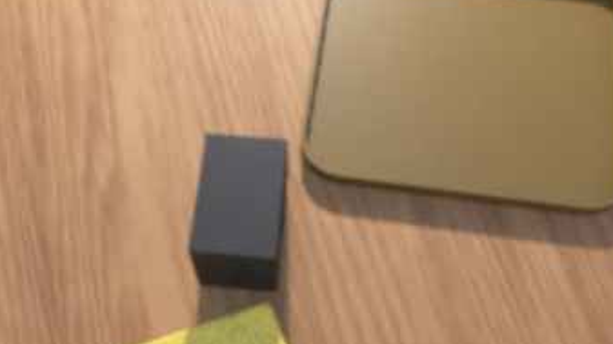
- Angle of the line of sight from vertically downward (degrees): 28 deg
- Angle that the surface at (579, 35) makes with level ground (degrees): 0 deg
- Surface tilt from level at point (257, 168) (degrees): 0 deg
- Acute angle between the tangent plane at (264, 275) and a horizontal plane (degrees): 90 deg
